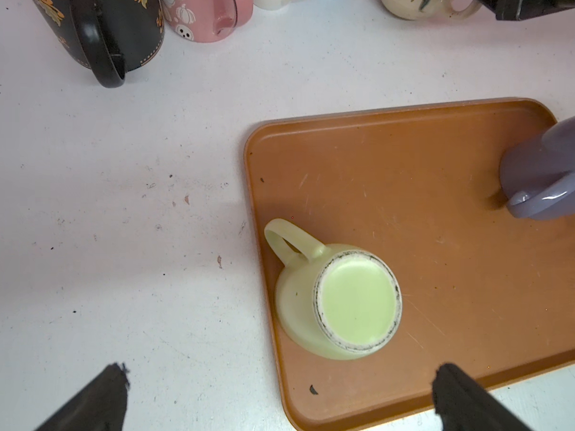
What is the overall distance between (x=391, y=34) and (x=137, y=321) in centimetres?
40.5

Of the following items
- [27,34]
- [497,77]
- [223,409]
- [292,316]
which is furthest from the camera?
[497,77]

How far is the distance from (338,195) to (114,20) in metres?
0.246

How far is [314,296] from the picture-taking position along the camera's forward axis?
0.649 feet

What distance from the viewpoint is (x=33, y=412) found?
24.2 centimetres

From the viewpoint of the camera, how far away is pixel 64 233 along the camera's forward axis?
27.4cm

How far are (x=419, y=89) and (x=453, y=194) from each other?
12.4 centimetres

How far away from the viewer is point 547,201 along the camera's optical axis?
299 mm

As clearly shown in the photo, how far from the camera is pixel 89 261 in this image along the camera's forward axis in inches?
10.72

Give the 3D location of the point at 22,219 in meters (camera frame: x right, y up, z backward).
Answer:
(-0.230, -0.003, -0.270)

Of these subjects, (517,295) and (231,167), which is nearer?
(231,167)

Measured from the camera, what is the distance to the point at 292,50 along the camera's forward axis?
35.8 centimetres

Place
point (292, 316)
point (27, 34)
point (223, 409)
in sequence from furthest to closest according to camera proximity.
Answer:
point (27, 34)
point (223, 409)
point (292, 316)

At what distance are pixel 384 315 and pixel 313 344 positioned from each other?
2.09 inches

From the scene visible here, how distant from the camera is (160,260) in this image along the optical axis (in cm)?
28.3

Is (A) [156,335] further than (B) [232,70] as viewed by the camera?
No

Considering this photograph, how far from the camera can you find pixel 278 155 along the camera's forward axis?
32.3 cm

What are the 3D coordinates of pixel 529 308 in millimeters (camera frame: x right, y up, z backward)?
(245, -89, -333)

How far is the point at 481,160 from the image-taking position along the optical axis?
0.365m

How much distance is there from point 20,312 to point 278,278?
21.3 cm

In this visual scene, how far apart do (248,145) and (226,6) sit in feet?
0.404

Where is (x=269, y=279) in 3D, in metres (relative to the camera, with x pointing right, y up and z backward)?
(-0.017, -0.054, -0.293)
